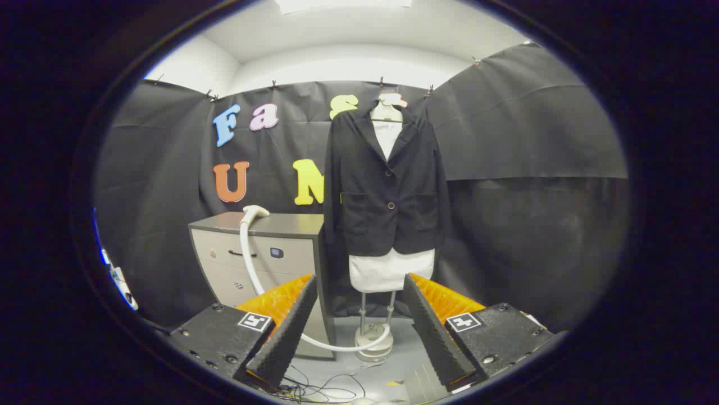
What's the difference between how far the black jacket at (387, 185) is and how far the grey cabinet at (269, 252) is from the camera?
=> 13.7 cm
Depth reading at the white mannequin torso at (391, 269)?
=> 63.3 cm
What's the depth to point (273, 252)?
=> 49.1 cm
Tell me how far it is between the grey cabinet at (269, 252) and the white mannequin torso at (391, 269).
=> 43.2 cm
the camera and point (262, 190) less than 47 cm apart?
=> no
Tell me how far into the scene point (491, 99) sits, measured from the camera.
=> 54.2 cm
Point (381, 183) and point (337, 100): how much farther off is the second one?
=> 38.3 cm
